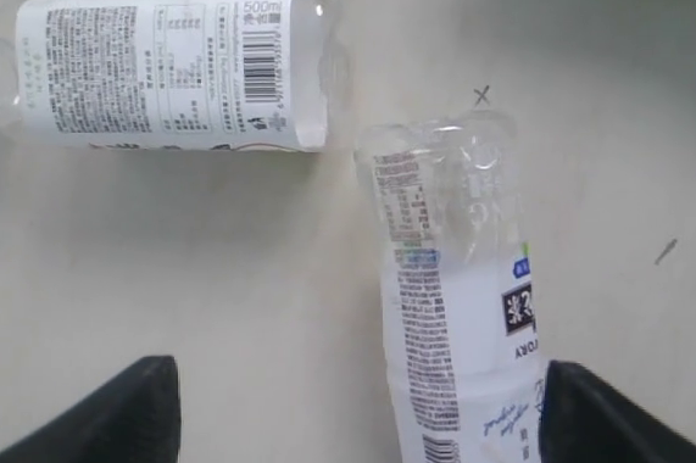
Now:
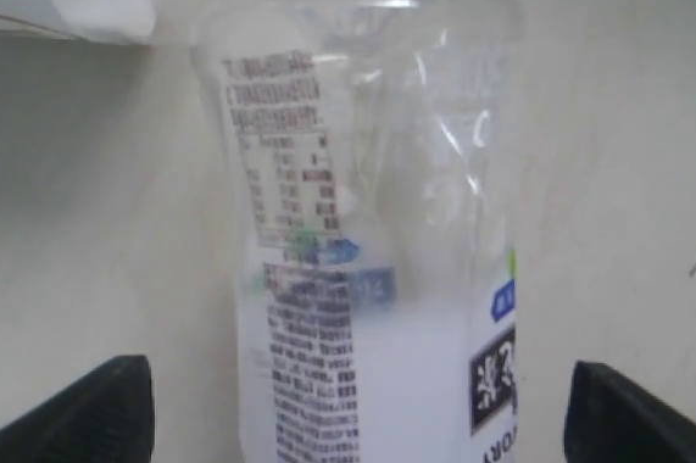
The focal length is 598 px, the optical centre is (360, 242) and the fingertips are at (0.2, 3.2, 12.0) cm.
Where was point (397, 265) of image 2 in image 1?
[459, 245]
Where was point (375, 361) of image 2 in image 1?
[453, 292]
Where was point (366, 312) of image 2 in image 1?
[445, 268]
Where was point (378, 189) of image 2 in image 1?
[446, 209]
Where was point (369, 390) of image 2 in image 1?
[450, 307]
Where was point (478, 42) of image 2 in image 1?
[489, 140]
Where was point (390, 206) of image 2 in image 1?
[453, 217]
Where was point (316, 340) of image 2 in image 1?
[422, 284]
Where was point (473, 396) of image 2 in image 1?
[506, 315]
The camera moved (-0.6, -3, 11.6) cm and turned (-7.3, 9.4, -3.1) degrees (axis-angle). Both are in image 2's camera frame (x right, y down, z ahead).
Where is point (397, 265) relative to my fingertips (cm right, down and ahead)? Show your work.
Match in image 1: (459, 245)
Lens distortion: small
Corrected for the turn = (459, 245) rotated by (7.3, -9.4, 3.1) degrees = (362, 171)
Parallax in y = 171 - 265 = -94 px
Pixels from centre = 171 - 242 = -71 px
Depth = (focal length * move down - pixels from centre * move ahead) / parallax = (598 * (-3) - (-71) * 11.6) / (-94) = (-1794 - (-823.6)) / (-94) = -970.4 / (-94) = 10.3 cm
Right of the camera = (x - centre x) * depth / focal length = (397 - 360) * 10.3 / 598 = 0.6 cm
Down from the camera = (y - centre y) * depth / focal length = (265 - 242) * 10.3 / 598 = 0.4 cm
From the fingertips = (right, down, depth) - fingertips = (0.6, 0.4, 10.3) - (0.2, 3.2, 12.0) = (0.4, -2.8, -1.7) cm
If I closed now, would that point be between the fingertips? no
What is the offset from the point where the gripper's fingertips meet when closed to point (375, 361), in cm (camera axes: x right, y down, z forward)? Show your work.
Match in image 1: (453, 292)
Lens distortion: small
Corrected for the turn = (453, 292) rotated by (7.3, -9.4, 3.1) degrees = (353, 218)
Parallax in y = 218 - 361 = -143 px
Pixels from centre = 218 - 242 = -24 px
Depth = (focal length * move down - pixels from centre * move ahead) / parallax = (598 * (-3) - (-24) * 11.6) / (-143) = (-1794 - (-278.4)) / (-143) = -1515.6 / (-143) = 10.6 cm
Right of the camera = (x - centre x) * depth / focal length = (375 - 360) * 10.6 / 598 = 0.3 cm
Down from the camera = (y - centre y) * depth / focal length = (361 - 242) * 10.6 / 598 = 2.1 cm
From the fingertips = (right, down, depth) - fingertips = (0.3, 2.1, 10.6) - (0.2, 3.2, 12.0) = (0.1, -1.1, -1.4) cm
If I closed now, would that point be between the fingertips? maybe
